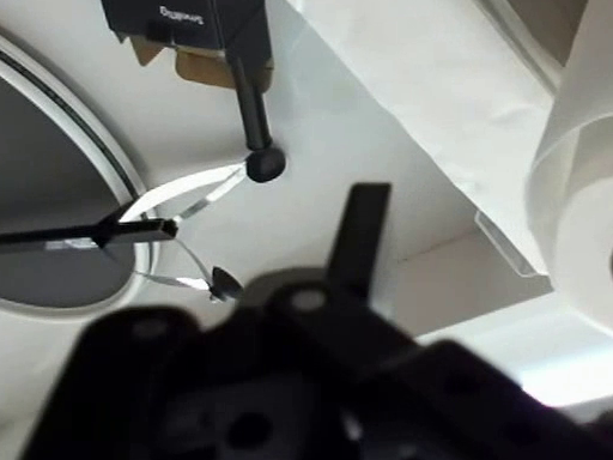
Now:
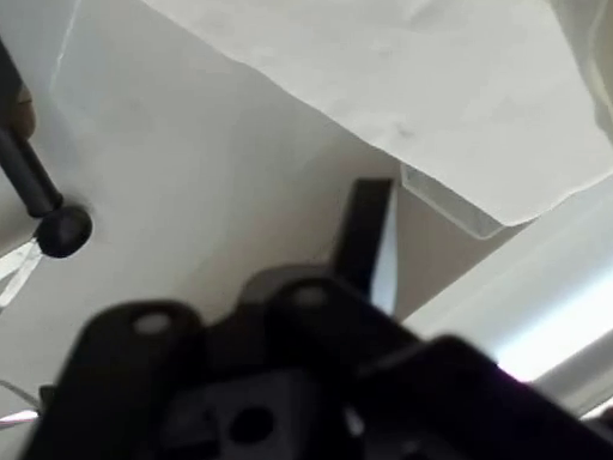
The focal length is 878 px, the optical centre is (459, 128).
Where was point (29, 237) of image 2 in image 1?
[241, 160]
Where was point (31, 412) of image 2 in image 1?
[202, 285]
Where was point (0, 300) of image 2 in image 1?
[209, 196]
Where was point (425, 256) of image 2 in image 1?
[508, 278]
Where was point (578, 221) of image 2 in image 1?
out of view
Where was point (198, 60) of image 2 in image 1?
hidden
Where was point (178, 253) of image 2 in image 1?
[338, 208]
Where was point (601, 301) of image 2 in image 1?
out of view
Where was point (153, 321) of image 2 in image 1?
on the gripper
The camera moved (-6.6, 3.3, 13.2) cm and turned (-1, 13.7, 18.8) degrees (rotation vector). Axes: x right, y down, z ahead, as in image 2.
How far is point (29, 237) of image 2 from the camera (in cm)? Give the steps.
Match in image 1: (241, 160)
Lens distortion: small
With the camera's turn undone = (241, 160) rotated by (1, -13.7, -18.8) degrees = (26, 258)
Shift in y = 258 − 237 = 21 px
Pixels from centre = 258 − 128 = 130 px
Depth = (focal length × move down − pixels from centre × move ahead) / shift = (878 × 3.3 − 130 × 13.2) / 21 = (2897.4 − 1716) / 21 = 1181.4 / 21 = 56.3 cm
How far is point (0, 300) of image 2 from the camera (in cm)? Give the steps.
Match in image 1: (209, 196)
Lens distortion: small
With the camera's turn undone = (209, 196) rotated by (1, -13.7, -18.8) degrees = (3, 308)
Shift in y = 308 − 300 = 8 px, too small to triangulate
Estimated depth ≈ 56.6 cm
